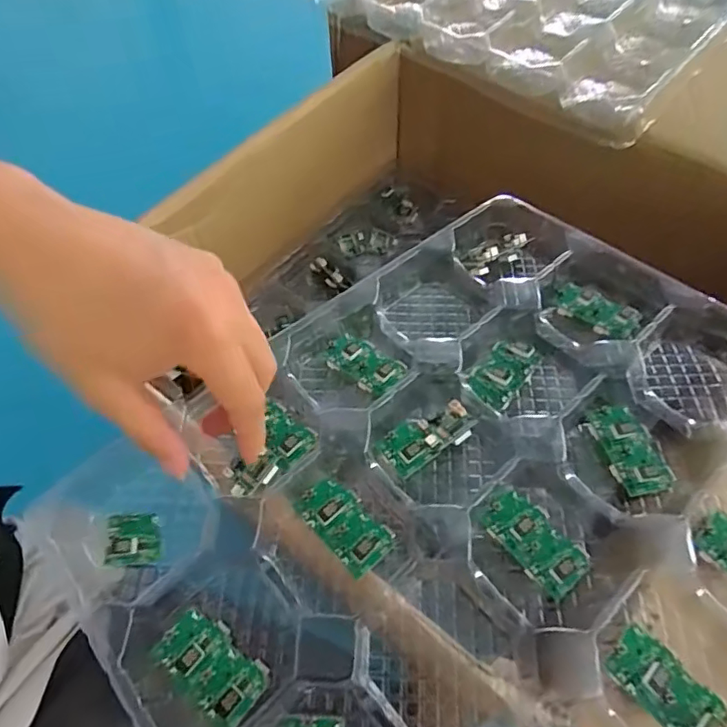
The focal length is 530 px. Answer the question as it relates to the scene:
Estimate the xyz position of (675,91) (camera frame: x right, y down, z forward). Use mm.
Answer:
(277, -242, 475)

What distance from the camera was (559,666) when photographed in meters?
0.27

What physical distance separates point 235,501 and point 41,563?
0.22 m

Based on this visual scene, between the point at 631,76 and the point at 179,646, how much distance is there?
588mm

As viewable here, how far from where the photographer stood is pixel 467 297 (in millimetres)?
406

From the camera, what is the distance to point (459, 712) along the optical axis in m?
0.26

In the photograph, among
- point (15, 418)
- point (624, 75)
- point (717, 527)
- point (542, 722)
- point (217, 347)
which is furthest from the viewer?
point (624, 75)

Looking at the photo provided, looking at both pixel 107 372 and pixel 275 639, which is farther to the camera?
pixel 275 639

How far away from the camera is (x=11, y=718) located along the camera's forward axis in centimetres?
35.0

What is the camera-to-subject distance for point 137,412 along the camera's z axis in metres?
0.23

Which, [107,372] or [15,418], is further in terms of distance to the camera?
[15,418]

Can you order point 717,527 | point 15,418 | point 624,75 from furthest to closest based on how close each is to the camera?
point 624,75 > point 15,418 > point 717,527

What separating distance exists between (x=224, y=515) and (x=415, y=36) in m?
0.50

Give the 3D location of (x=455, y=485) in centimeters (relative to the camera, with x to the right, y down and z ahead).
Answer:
(5.6, 7.4, 32.3)

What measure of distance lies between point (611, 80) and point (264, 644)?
549 mm

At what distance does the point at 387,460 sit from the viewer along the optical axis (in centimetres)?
32.7

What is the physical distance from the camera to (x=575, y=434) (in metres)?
0.34

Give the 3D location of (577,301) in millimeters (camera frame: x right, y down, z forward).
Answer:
(156, -45, 389)

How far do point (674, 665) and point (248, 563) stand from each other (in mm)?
225

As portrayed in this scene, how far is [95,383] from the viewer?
228mm

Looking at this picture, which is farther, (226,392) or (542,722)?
(542,722)

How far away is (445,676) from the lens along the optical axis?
0.897 feet

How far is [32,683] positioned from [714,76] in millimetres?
730
